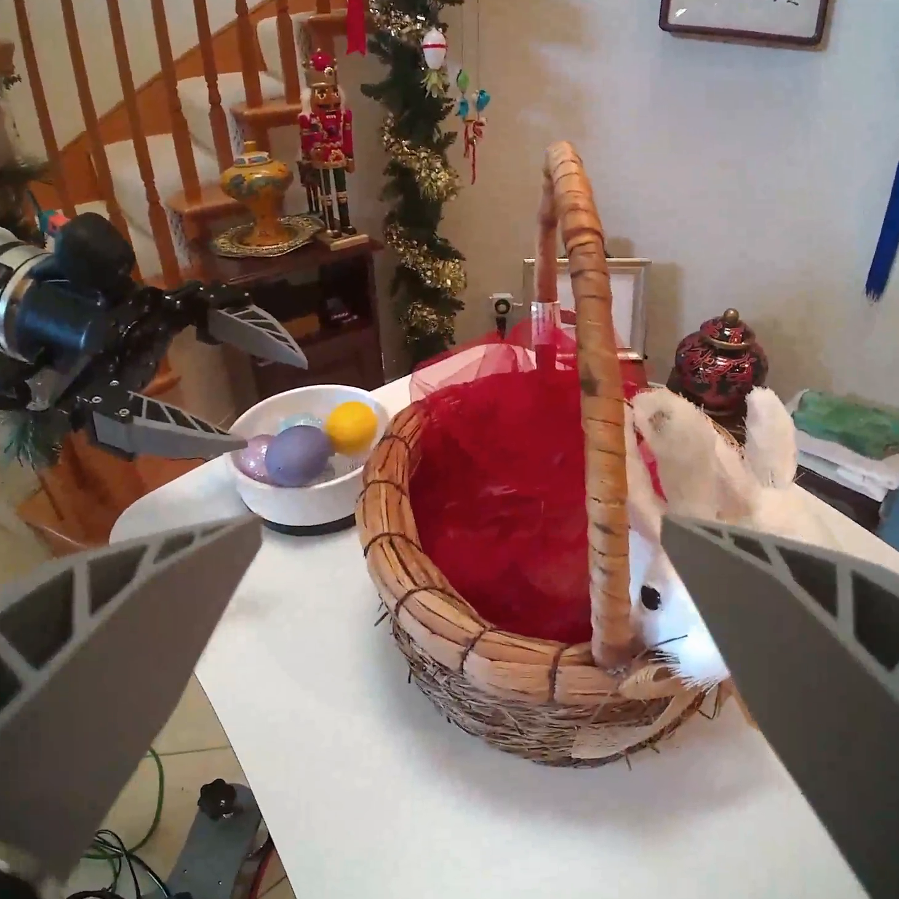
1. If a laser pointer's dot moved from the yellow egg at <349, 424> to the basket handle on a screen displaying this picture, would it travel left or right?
right
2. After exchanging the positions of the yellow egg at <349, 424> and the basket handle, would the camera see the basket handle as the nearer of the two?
no
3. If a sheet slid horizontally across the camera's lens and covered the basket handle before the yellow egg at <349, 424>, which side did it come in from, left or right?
right
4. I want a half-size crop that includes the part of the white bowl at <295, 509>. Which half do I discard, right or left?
right
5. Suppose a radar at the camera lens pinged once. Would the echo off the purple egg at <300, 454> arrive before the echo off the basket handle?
no
